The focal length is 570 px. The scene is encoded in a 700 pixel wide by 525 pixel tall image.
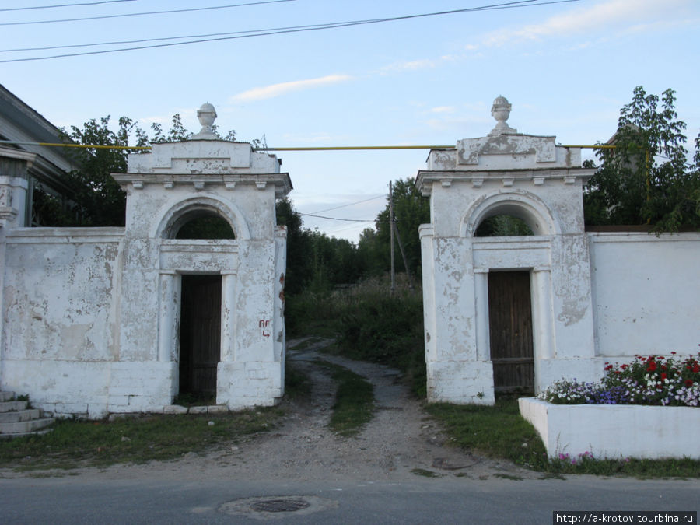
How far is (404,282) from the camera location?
35.0 m

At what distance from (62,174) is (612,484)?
42.5ft

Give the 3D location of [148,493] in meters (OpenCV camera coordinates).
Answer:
(-2.29, 2.63, 6.48)

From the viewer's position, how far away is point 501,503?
234 inches

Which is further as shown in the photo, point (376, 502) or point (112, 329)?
point (112, 329)

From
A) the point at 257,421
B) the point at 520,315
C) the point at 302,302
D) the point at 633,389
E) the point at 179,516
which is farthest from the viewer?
the point at 302,302

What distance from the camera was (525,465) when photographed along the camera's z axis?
7.73 m

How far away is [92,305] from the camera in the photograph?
11258mm

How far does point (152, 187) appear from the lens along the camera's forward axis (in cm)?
1142

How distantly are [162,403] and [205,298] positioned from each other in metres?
2.63

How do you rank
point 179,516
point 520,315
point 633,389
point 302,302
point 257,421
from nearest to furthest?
point 179,516 < point 633,389 < point 257,421 < point 520,315 < point 302,302

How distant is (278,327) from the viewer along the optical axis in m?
11.2

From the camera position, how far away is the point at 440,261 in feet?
36.9

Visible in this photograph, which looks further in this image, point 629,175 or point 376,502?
point 629,175

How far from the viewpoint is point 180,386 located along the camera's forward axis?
12.7 metres

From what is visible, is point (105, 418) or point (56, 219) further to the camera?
point (56, 219)

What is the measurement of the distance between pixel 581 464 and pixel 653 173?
7353 mm

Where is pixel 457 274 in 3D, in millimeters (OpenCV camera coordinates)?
(2123, 245, 11211)

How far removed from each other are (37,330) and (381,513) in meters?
8.64

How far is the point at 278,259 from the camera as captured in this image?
11406 millimetres

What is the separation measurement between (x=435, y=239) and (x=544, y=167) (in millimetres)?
2654

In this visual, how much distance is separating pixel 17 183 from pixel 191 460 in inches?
273

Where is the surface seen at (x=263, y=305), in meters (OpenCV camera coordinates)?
(-1.70, 0.84, 11.16)
